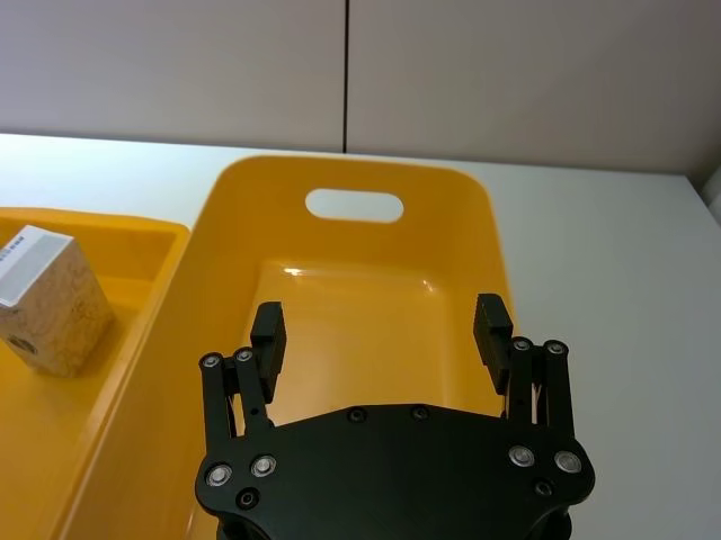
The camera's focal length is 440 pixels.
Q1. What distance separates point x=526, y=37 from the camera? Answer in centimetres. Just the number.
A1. 39.2

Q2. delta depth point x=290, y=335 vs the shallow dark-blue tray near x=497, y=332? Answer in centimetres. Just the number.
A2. not found

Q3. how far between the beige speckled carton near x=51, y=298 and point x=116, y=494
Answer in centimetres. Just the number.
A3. 14.3

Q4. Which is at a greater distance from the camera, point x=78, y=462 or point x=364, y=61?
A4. point x=364, y=61

